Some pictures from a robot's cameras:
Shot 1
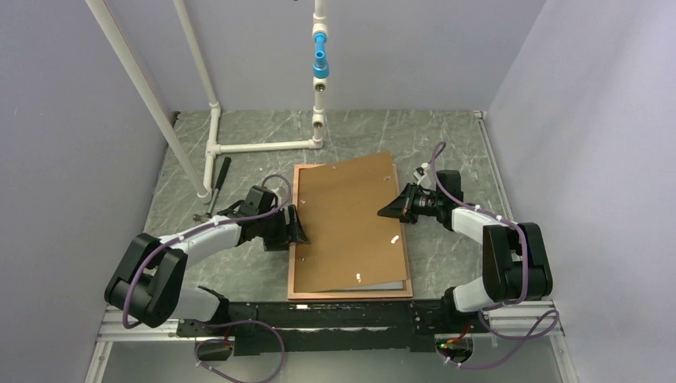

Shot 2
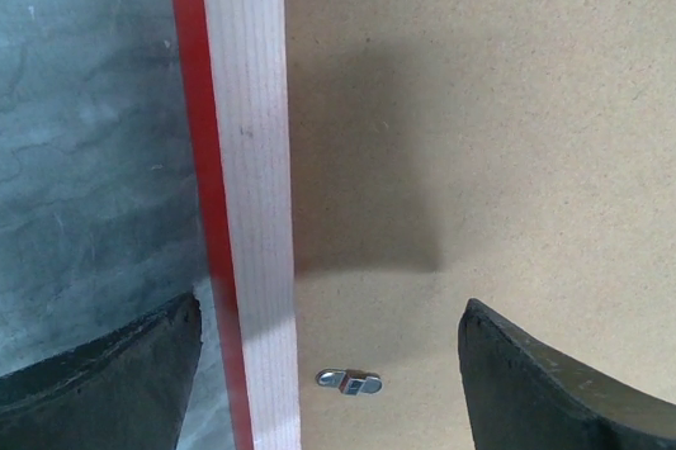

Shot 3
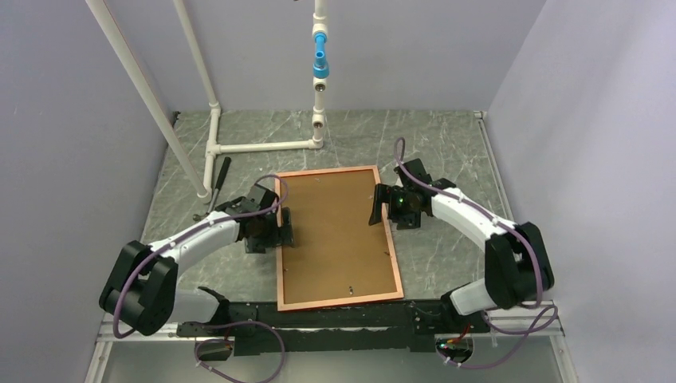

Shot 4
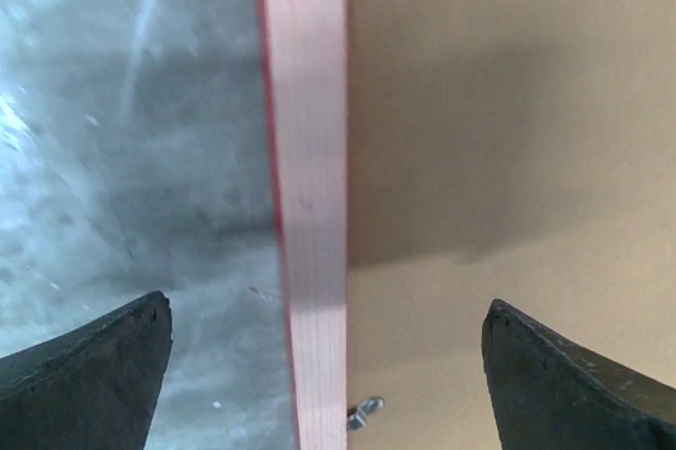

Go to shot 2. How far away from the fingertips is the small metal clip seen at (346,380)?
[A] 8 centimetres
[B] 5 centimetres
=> [B] 5 centimetres
